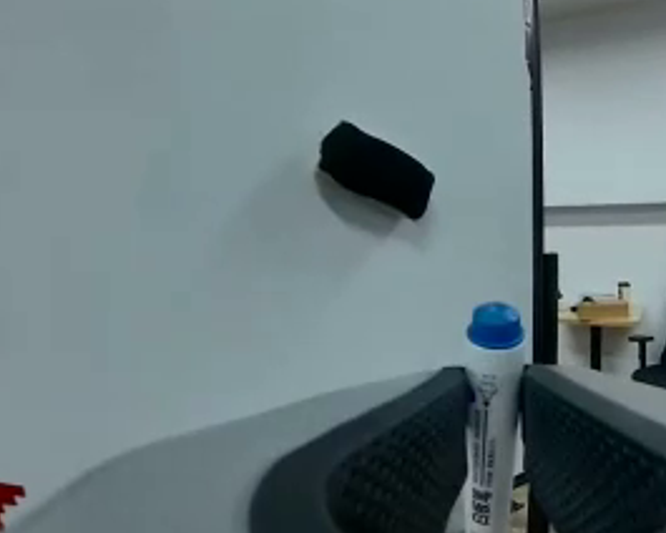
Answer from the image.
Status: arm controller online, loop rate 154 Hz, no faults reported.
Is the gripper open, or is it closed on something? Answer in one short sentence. The gripper is closed on an object held between its fingers.
What's the z-distance of the marker at (488, 370) from the camera, in centimeters? approximately 10.2 cm
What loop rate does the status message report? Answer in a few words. 154 Hz
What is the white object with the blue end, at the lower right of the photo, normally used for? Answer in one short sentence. It is a marker, normally used for writing or drawing.
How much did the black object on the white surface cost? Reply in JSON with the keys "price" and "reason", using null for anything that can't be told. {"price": null, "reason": "The photo doesn't show what the black object cost."}
Depth of point (353, 365) from the viewer, in centimeters? approximately 39.8 cm
Point (453, 69) is how far from the camera, in centimeters? approximately 41.1 cm
